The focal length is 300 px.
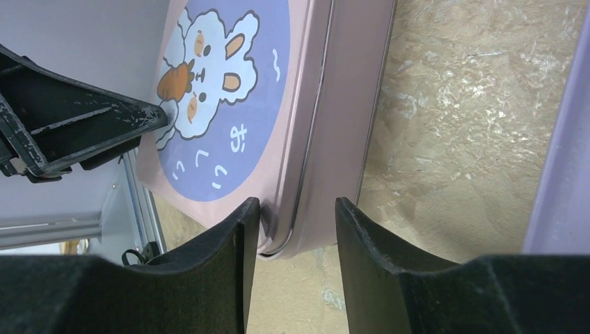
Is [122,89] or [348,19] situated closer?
[348,19]

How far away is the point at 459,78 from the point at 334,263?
136mm

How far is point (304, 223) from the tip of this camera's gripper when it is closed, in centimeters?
1.3

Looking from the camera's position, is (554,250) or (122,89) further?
(122,89)

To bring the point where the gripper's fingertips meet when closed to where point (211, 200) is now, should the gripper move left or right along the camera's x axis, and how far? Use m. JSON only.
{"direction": "left", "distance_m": 0.051}

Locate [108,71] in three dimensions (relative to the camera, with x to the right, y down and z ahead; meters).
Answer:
(-0.259, -0.136, 0.404)

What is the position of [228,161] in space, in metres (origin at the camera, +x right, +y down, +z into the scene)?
(-0.041, -0.006, 0.173)

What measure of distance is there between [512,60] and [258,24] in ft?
0.41

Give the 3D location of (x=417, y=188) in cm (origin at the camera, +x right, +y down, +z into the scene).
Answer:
(6.4, 0.9, 16.5)

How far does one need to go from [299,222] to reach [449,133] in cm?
8.8

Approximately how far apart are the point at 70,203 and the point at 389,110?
68.2cm

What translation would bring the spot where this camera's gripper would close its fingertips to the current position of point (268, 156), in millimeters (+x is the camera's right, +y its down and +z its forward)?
(-14, -23, 0)

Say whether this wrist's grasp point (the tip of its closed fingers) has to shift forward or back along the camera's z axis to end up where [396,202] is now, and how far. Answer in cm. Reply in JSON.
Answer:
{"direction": "forward", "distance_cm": 2.4}

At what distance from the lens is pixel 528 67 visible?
129mm

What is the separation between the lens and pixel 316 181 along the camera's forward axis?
6.22 inches

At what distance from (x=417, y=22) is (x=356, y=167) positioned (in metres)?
0.09

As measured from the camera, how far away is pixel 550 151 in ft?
0.39

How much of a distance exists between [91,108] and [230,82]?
0.352 feet

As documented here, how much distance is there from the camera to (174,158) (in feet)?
0.72

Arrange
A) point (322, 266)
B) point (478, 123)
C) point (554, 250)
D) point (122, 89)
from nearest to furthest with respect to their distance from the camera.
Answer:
point (554, 250) → point (478, 123) → point (322, 266) → point (122, 89)

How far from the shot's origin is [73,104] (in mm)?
202

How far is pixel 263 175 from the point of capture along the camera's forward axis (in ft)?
0.50

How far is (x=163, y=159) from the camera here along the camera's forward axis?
232 millimetres

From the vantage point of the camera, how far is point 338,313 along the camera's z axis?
206mm

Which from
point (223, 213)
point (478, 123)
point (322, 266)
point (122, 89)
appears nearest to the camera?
point (478, 123)

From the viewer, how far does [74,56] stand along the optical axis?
369mm

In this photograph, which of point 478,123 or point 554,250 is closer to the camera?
point 554,250
